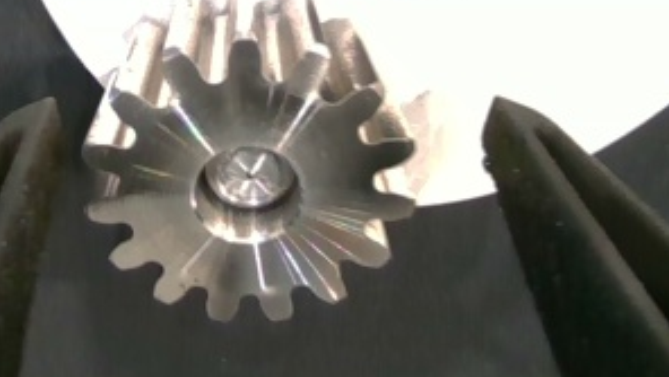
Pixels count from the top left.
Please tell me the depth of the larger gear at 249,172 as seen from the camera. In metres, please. roughly 0.114 m
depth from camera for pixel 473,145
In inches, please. roughly 5.9 in
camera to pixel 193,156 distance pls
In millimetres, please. roughly 106 mm
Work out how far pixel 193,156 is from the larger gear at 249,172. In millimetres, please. roughly 11 mm
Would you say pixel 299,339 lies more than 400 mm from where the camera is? no
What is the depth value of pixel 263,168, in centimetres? roughly 11.4 cm
